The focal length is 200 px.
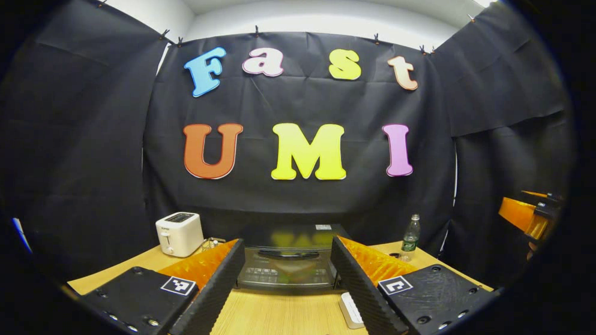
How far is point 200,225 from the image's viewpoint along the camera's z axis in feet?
2.330

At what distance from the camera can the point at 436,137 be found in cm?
91.4

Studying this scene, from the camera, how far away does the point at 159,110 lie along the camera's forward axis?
804mm

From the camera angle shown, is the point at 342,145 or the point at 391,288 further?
the point at 342,145

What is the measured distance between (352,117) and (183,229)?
0.959 meters

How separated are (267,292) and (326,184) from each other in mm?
596

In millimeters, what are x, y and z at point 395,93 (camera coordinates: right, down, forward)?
(572, -476, 932)

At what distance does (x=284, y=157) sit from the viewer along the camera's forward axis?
889 mm

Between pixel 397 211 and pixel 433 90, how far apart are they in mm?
903

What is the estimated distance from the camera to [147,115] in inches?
31.04

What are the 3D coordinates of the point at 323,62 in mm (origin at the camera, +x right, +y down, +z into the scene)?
(148, -668, 916)

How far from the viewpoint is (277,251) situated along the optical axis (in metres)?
0.395

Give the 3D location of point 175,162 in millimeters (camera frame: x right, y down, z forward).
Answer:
(-614, -19, 821)

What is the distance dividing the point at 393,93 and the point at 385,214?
0.762 meters

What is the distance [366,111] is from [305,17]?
3.045 feet

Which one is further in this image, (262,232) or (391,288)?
(262,232)

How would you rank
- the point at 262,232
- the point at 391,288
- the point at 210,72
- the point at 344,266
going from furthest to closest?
the point at 210,72 → the point at 262,232 → the point at 344,266 → the point at 391,288

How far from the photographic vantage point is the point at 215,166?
2.780ft

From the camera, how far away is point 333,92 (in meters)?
0.921

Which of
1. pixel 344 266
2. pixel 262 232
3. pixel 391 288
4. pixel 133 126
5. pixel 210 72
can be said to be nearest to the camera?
pixel 391 288

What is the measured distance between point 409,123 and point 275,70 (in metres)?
0.809

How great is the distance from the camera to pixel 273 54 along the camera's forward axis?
0.885 metres

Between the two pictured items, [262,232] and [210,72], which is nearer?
[262,232]
